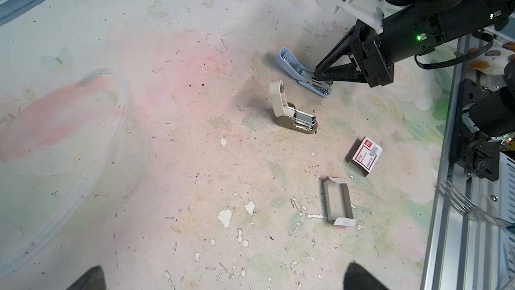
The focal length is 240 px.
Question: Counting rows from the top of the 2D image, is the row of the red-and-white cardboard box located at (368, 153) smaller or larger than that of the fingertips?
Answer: Smaller.

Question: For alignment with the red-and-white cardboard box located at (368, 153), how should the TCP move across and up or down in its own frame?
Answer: Right: 0.223 metres; down: 0.100 metres.

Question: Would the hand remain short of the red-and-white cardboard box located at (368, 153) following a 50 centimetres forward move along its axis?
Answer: No.

